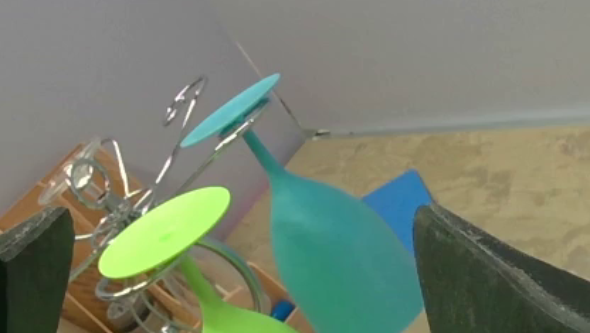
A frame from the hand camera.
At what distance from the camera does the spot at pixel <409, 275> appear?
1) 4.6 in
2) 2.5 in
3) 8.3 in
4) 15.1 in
4) 15.1 in
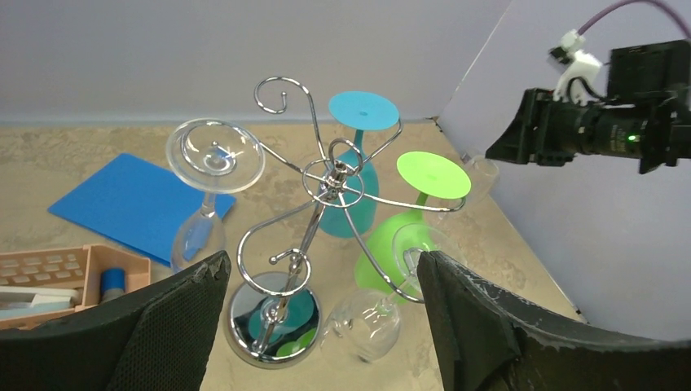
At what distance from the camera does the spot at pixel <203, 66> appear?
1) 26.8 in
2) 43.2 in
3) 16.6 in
1) 26.8 in
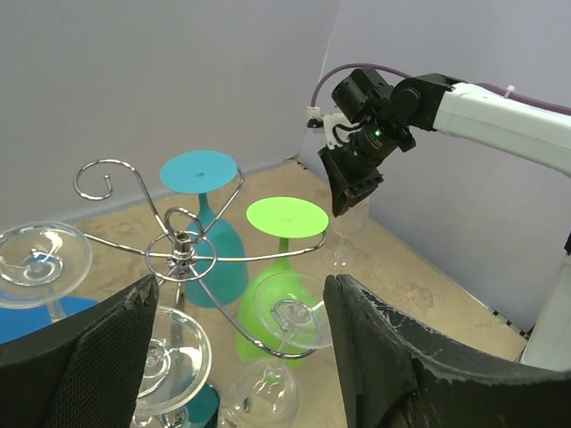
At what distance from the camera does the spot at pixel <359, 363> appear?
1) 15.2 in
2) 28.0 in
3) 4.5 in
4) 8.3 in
3) 4.5 in
